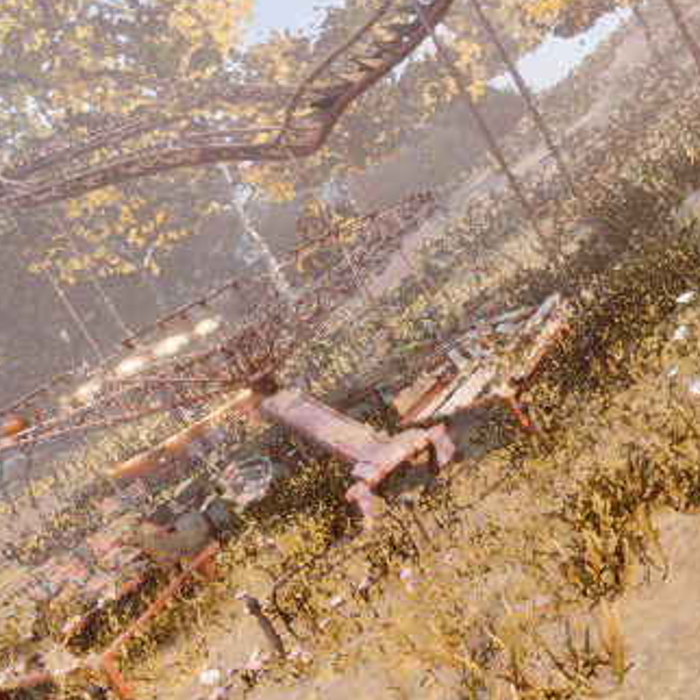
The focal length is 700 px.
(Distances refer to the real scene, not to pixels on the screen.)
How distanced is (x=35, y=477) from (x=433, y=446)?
71494 millimetres

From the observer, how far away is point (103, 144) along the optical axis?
57363mm

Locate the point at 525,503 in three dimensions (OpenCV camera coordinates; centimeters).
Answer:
(203, 172, 777)

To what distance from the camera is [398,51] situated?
67.1ft

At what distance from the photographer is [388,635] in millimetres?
7158

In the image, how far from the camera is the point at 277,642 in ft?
26.6

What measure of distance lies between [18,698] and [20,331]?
6539cm

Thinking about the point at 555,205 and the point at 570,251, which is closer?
the point at 570,251

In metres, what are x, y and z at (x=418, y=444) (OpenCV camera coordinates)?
(1.12, 1.41, 10.62)

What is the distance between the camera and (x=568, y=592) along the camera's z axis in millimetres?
5876

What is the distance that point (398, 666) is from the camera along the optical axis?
6459 mm

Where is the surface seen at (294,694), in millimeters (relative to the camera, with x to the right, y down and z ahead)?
(-454, 3335, 7229)

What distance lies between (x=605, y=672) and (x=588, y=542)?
105 centimetres

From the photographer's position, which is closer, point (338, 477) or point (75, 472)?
point (338, 477)

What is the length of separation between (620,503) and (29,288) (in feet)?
269

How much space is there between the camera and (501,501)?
329 inches

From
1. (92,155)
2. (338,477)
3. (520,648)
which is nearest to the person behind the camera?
(520,648)

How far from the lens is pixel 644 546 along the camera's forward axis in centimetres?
552

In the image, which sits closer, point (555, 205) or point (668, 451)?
point (668, 451)

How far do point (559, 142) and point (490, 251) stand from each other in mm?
22986

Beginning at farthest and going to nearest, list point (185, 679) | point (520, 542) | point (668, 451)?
point (185, 679) → point (520, 542) → point (668, 451)

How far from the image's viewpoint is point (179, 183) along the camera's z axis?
6608 centimetres

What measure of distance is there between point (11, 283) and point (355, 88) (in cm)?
6875
